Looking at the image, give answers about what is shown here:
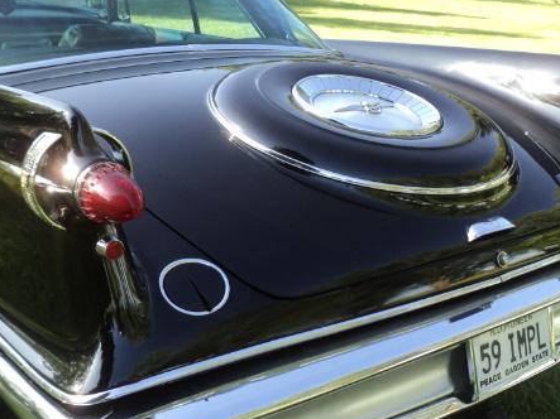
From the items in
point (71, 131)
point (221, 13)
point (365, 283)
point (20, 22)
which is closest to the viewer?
point (71, 131)

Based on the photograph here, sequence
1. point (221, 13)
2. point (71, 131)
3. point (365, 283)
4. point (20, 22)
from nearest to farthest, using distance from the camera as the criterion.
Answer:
1. point (71, 131)
2. point (365, 283)
3. point (20, 22)
4. point (221, 13)

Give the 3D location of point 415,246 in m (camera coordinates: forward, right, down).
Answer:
(1.69, 0.30, 0.08)

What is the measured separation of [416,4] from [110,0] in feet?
70.6

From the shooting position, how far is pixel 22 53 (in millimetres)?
2312

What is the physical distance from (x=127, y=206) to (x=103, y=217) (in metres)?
0.05

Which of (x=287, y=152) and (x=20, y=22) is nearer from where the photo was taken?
(x=287, y=152)

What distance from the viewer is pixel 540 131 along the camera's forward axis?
2.38 metres

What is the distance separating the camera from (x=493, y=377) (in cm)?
173

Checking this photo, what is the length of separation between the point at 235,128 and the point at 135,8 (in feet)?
3.98

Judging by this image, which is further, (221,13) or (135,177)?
(221,13)

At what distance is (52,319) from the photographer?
58.4 inches

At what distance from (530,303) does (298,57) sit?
125 centimetres

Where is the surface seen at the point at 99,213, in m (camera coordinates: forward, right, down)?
(1.35, -0.32, 0.01)

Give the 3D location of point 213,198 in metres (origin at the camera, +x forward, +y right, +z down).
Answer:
(1.66, -0.14, -0.02)

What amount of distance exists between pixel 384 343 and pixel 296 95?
0.74 meters

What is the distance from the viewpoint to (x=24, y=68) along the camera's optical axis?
2.20m

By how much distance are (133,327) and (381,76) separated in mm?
1209

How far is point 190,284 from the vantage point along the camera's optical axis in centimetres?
149

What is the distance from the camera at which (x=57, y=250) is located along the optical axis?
144 centimetres

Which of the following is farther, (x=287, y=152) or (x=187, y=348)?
(x=287, y=152)

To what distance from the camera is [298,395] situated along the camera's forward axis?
1446 millimetres

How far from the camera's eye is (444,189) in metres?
1.79
